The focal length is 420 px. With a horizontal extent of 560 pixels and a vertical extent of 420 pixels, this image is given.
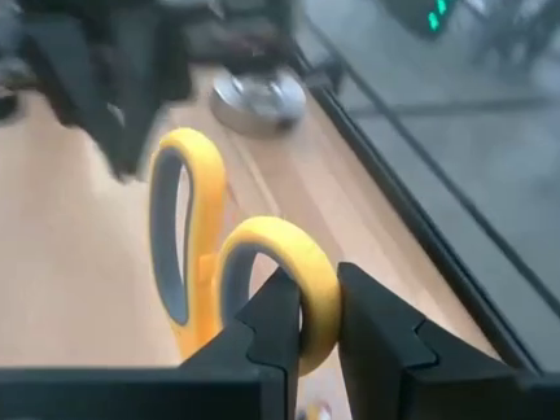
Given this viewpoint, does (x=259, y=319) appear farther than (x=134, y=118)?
No

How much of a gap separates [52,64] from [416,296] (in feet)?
1.24

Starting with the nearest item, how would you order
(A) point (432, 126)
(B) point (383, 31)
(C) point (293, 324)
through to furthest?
1. (C) point (293, 324)
2. (A) point (432, 126)
3. (B) point (383, 31)

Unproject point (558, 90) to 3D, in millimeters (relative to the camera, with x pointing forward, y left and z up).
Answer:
(3057, -2004, 864)

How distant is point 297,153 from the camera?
0.54 metres

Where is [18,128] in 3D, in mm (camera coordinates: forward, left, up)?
(453, 285, 88)

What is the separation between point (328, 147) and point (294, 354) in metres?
0.51

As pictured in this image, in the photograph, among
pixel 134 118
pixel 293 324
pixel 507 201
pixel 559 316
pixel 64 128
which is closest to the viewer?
pixel 293 324

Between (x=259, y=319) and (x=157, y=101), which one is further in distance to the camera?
(x=157, y=101)

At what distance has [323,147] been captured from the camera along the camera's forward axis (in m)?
0.57

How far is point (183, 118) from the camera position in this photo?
1.755 ft

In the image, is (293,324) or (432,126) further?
(432,126)

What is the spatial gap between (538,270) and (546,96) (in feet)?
5.51

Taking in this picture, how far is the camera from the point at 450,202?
2226 millimetres

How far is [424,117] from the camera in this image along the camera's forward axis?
263.6 centimetres

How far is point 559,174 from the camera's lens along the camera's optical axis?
2560 mm

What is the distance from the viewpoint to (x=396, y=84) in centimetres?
270.3

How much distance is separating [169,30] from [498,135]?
2.91 m

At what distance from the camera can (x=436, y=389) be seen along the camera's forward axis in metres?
0.05

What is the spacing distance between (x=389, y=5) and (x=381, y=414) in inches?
150.79

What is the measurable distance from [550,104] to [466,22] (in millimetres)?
851

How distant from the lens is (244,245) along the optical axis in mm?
103

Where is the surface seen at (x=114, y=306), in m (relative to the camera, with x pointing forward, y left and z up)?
(0.345, 0.137, -0.080)
